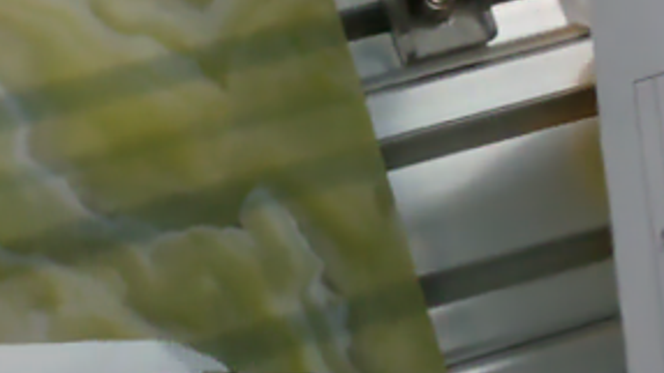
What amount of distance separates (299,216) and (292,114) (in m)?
0.03

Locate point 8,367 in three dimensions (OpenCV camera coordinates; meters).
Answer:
(-0.084, 0.047, 0.272)

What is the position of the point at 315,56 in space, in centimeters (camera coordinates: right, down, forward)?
(-0.5, -3.8, 30.2)

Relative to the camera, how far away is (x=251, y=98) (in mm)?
296

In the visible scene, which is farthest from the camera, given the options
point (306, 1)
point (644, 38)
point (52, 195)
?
point (306, 1)

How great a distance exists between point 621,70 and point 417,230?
0.08 m

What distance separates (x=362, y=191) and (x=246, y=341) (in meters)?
0.05

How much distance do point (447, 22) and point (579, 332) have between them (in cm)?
9.4

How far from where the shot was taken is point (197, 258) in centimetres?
28.6

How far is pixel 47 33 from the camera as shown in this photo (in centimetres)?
28.9

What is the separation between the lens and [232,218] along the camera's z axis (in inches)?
11.39

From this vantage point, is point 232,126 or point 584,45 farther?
point 584,45

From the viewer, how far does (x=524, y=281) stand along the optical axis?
301mm

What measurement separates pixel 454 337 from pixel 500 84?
0.244 ft

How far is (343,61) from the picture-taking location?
30.3cm

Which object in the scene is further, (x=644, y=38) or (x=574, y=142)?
(x=574, y=142)

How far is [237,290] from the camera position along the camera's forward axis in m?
0.29

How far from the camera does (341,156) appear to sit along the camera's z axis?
0.30m

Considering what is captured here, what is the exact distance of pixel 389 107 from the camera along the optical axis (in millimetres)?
304

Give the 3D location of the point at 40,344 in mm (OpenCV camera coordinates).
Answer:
(-77, 41, 275)

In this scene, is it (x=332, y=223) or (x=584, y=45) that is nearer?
(x=332, y=223)

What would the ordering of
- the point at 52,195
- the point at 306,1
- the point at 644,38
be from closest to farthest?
the point at 644,38 < the point at 52,195 < the point at 306,1

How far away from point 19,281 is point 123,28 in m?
0.08
